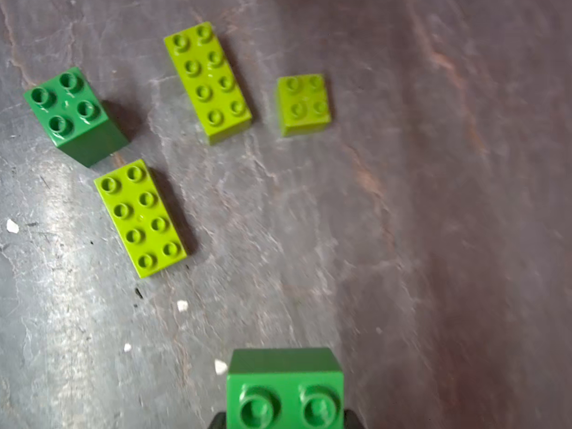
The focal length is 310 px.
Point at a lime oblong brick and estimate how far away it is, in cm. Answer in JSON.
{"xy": [128, 190], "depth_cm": 19.4}
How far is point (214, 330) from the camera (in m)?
0.219
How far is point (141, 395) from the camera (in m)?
0.211
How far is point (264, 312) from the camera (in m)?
0.225
